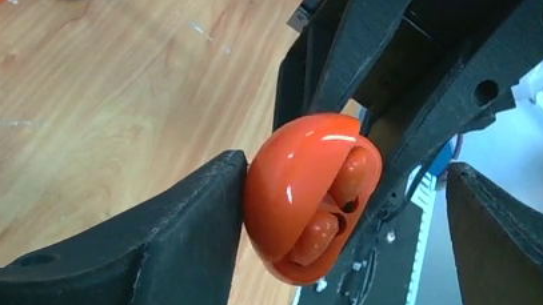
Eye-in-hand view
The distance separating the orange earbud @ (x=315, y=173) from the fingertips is 1.6 centimetres.
